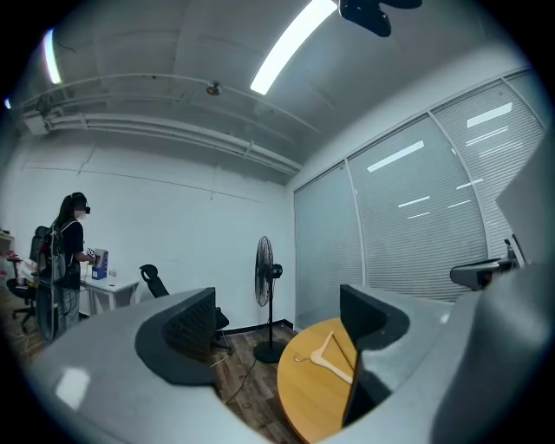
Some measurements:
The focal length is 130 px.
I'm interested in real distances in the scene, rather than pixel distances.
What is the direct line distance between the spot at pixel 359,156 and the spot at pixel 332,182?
Just about 46cm.
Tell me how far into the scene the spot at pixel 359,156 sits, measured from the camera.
The spot at pixel 359,156 sits about 127cm away.
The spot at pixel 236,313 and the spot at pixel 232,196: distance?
Straight line: 174cm.
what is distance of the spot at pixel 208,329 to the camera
Depth: 6cm.
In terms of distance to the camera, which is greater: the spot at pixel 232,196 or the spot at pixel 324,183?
Looks like the spot at pixel 232,196.
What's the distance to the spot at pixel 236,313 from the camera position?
The camera is 158cm from the spot at pixel 236,313.
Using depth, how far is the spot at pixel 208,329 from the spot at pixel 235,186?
That's roughly 219cm.
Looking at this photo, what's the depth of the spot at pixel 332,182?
I'd estimate 159cm.
